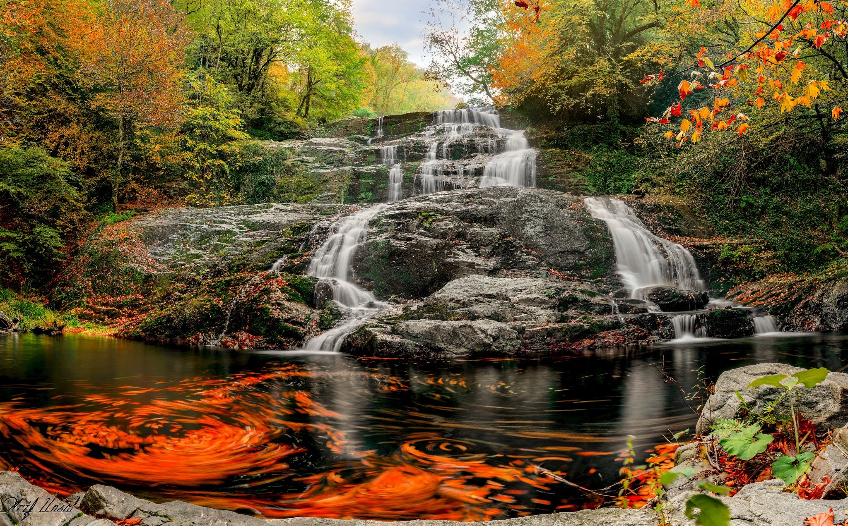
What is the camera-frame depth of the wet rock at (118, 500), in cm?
215.6
